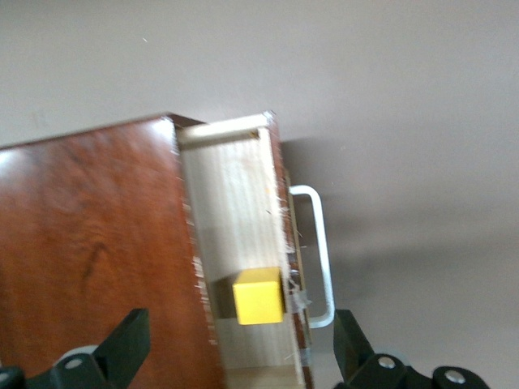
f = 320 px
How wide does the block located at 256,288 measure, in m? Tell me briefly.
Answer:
The block located at 256,288 is approximately 0.049 meters in width.
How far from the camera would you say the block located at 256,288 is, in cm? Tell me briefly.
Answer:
The range from the camera to the block located at 256,288 is 31.4 centimeters.
